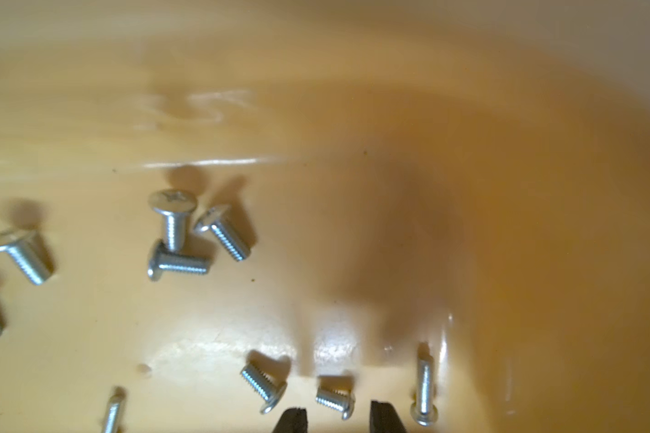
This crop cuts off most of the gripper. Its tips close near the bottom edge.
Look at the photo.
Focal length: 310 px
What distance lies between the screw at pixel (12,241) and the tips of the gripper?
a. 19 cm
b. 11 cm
b
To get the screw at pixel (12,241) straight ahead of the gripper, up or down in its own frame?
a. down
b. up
b
